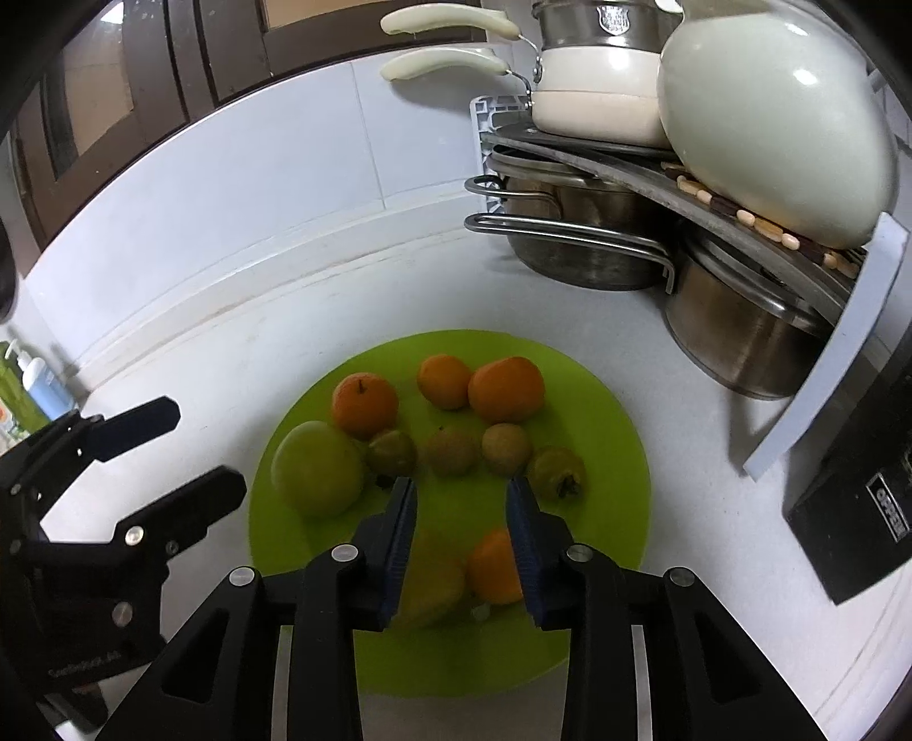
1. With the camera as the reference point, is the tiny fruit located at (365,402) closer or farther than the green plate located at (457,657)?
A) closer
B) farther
B) farther
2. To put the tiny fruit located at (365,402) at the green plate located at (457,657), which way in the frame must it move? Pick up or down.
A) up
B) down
B) down
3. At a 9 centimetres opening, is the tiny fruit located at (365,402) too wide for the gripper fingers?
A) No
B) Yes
A) No
